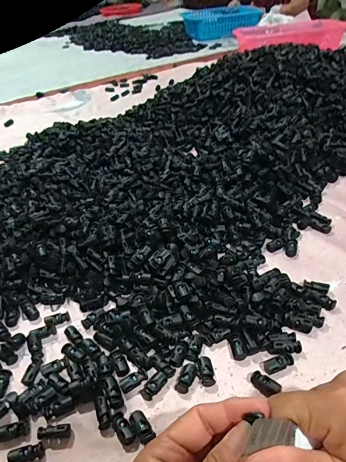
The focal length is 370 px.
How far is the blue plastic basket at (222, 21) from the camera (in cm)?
137.7
